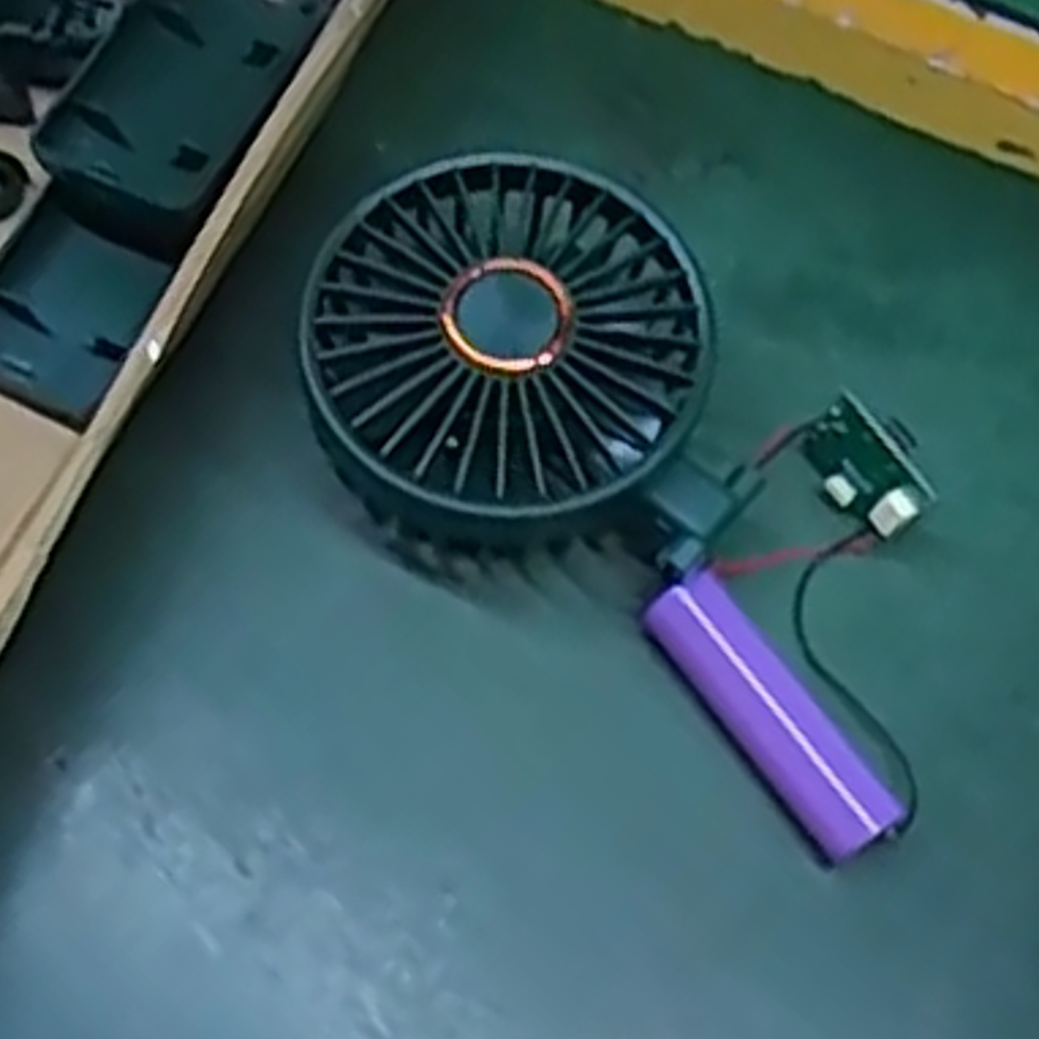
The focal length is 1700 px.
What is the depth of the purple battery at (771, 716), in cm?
36.1
